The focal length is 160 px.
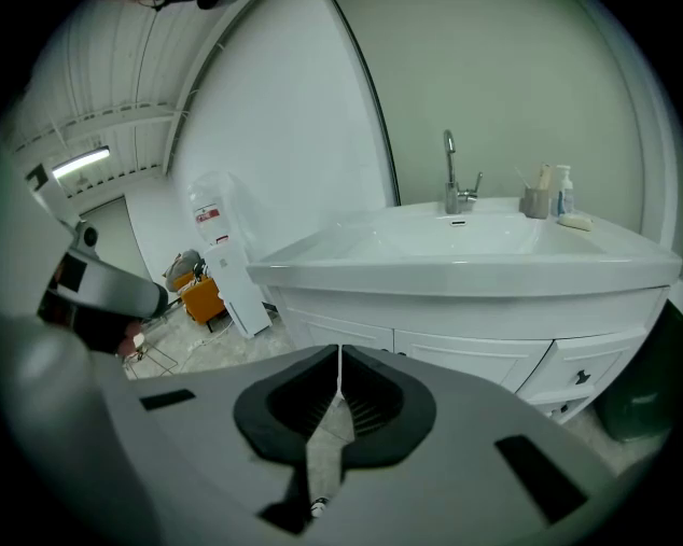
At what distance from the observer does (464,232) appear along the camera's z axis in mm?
435

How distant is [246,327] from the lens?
1294 mm

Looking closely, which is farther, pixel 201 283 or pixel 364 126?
pixel 201 283

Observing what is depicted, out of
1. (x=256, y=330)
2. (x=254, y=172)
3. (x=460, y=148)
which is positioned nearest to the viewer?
(x=460, y=148)

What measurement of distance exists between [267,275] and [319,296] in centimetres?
12.4

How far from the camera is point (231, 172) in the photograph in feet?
3.436

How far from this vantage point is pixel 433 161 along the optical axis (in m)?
0.570

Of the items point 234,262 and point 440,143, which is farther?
point 234,262

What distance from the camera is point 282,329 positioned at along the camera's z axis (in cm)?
139.1

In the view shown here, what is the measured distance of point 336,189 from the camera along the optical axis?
0.713 m

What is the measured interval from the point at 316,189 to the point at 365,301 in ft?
2.288

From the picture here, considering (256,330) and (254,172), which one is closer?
(254,172)

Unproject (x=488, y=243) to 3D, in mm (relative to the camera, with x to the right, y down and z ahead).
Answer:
(456, -87, 401)

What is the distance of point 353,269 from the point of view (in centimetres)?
23.3

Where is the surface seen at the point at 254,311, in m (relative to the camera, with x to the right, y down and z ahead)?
(-0.773, 0.350, 1.338)

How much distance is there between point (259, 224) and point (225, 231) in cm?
32.9

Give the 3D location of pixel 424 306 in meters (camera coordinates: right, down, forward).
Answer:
(0.127, 0.051, 0.230)

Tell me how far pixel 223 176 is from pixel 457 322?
5.756ft

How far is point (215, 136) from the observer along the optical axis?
3.132 ft

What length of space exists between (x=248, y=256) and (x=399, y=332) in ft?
4.991

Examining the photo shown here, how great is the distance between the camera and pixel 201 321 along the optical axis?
56.42 inches

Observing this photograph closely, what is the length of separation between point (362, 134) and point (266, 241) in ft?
3.163

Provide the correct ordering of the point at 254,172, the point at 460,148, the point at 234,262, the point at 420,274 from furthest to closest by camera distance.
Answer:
1. the point at 234,262
2. the point at 254,172
3. the point at 460,148
4. the point at 420,274
